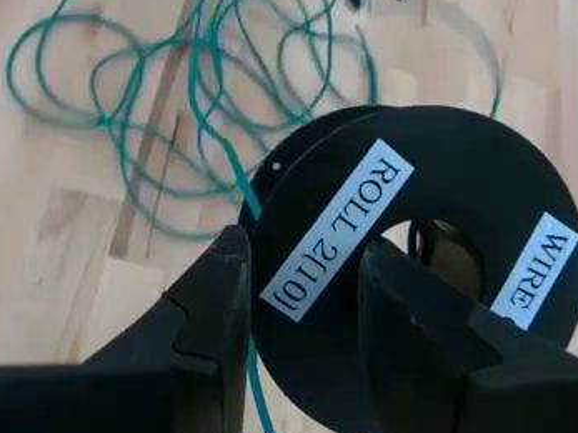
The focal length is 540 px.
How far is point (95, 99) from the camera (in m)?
0.32
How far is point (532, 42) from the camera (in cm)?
44.1
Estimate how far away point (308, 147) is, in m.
0.10
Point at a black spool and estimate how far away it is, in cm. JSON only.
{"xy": [485, 184], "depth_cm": 10.4}
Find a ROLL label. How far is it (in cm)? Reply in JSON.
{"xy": [380, 174], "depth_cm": 10.1}
